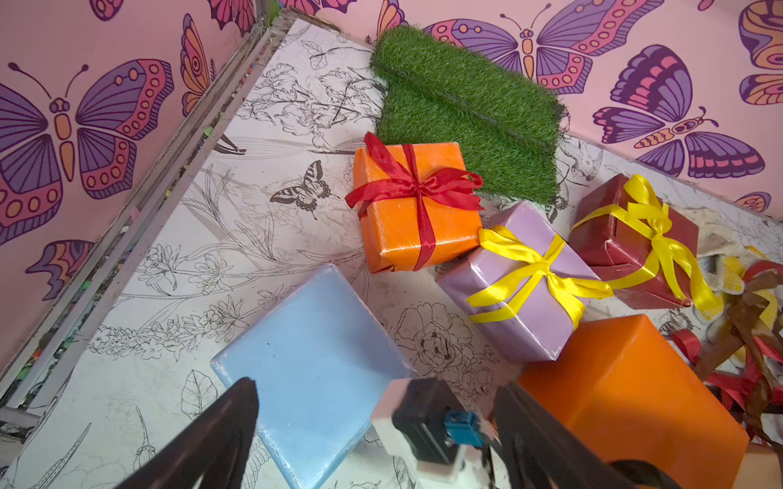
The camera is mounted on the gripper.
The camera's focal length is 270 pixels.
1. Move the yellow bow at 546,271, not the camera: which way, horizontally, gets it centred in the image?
left
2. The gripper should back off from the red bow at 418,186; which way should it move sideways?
left
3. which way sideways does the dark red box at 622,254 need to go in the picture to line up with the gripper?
left
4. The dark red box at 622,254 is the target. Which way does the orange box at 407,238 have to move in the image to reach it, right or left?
right
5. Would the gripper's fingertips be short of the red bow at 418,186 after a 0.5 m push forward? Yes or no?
No.
